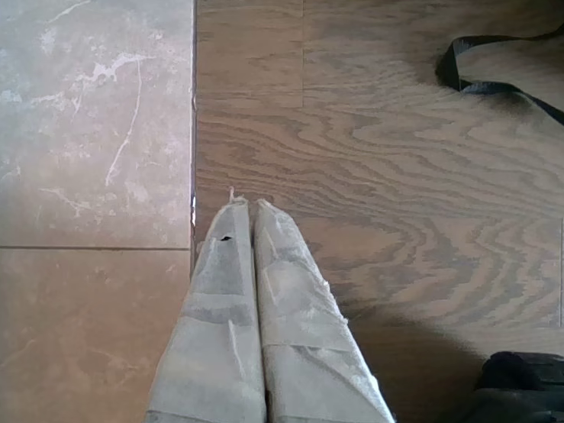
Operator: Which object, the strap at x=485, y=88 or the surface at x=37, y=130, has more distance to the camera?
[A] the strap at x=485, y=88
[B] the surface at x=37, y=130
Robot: [A]
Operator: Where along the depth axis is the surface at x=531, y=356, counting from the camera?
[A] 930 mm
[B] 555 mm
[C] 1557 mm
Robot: [B]
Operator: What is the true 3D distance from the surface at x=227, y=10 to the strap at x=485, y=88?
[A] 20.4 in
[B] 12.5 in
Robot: [B]
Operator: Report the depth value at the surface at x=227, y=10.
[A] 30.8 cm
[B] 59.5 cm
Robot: [B]
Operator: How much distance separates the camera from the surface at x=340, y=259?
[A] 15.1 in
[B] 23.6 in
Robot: [B]
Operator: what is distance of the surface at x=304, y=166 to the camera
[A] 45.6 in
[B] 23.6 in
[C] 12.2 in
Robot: [B]
